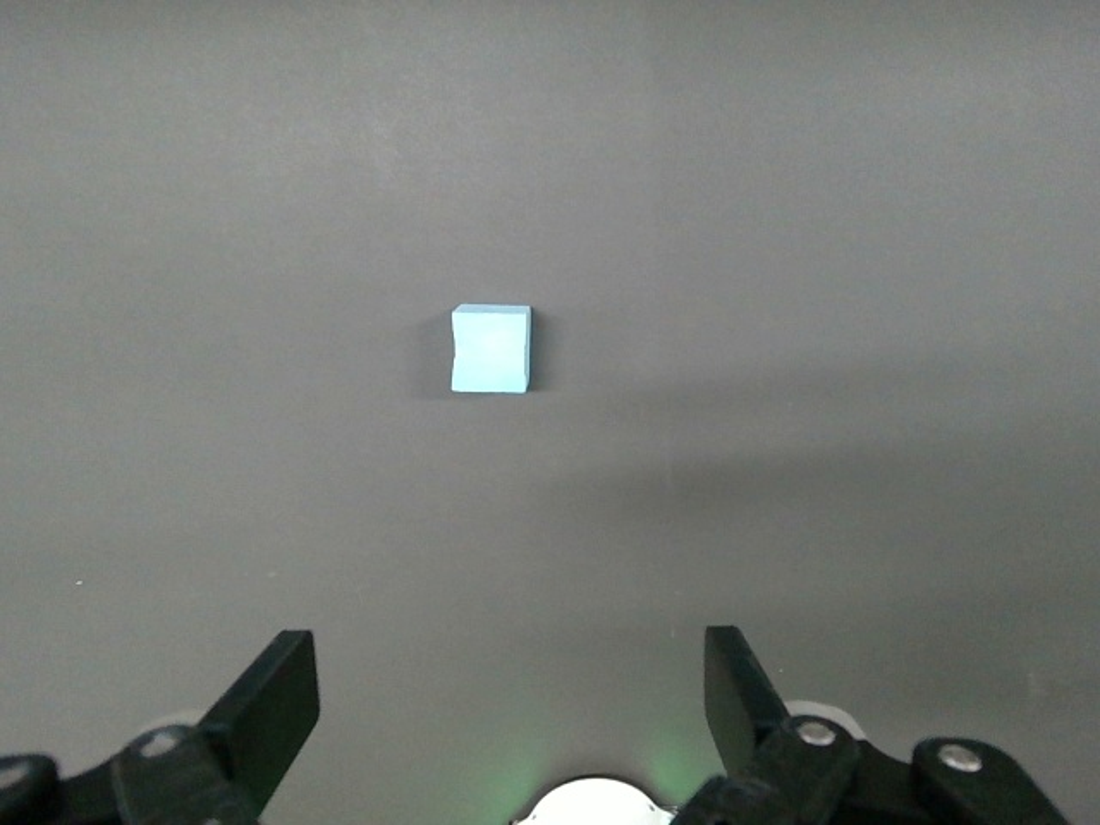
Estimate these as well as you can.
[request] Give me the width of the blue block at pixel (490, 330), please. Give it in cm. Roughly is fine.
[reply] It's about 6 cm across.
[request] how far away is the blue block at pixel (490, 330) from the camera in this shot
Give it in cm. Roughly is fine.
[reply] 51 cm from the camera.
